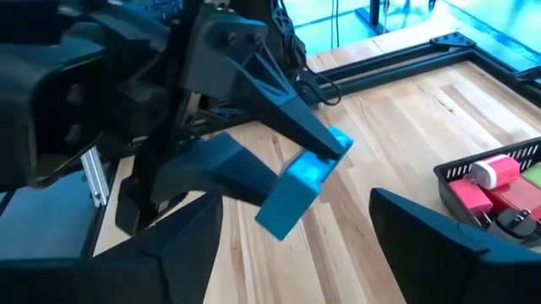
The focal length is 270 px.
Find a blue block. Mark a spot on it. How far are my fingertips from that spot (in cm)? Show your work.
Where the fingertips would meet: at (303, 200), depth ≈ 10.9 cm
Blue block: at (302, 182), depth ≈ 10.8 cm
Ahead = object depth - fingertip depth = 10.8 - 10.9 = -0.1 cm
Right of the fingertips ≈ -0.1 cm
Down from the fingertips ≈ -0.7 cm
Total distance = sqrt(ahead^2 + right^2 + down^2) = sqrt((-0.1)^2 + (-0.1)^2 + (-0.7)^2) = 0.7 cm
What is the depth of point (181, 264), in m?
0.07
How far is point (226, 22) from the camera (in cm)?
10.7
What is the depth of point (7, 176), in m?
0.09
